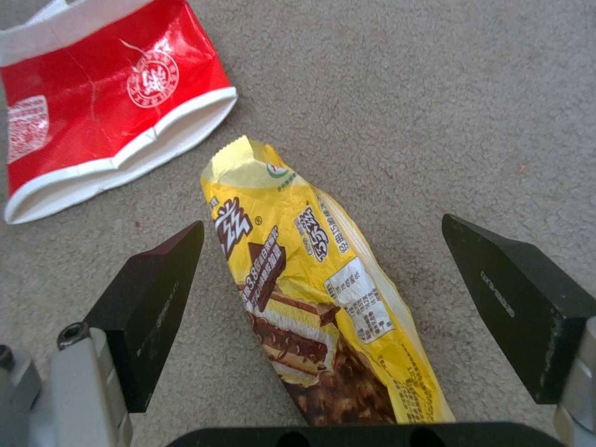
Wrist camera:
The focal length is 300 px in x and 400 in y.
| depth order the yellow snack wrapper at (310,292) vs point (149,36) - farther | point (149,36) |
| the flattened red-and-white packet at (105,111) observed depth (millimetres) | 214 |
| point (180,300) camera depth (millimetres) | 108 |
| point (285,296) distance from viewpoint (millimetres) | 169 |
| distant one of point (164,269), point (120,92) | point (120,92) |
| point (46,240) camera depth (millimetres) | 206 |
